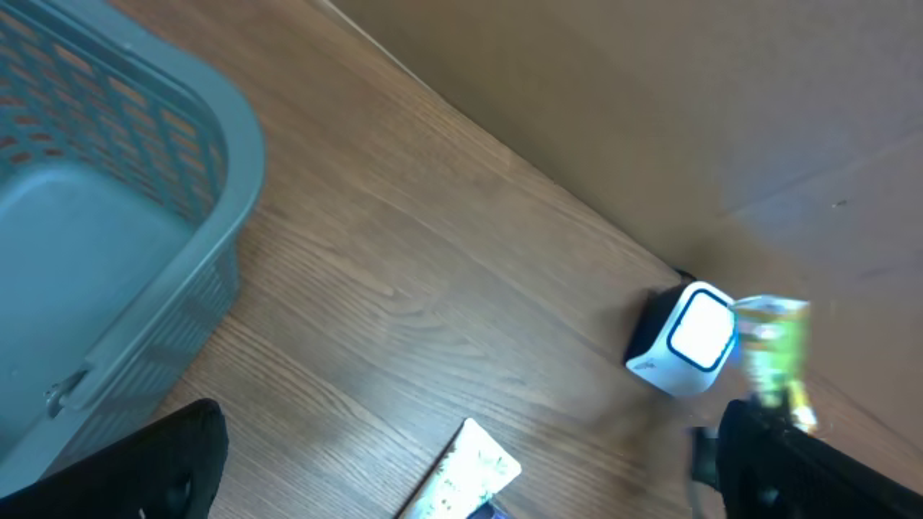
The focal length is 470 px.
Measured left/right from the fingertips, the green packet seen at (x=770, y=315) sits 261 mm right.
Counting only the direction the gripper points, the green packet is ahead of the jaw tips by 266 mm.
The camera is separated from the grey plastic basket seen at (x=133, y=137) by 345 mm.
Centering the tool tip on the grey plastic basket calls for a sideways translation of 247 mm left.
Measured in the wrist cam image, the grey plastic basket's vertical distance from the end effector's aim line is 3 mm up.
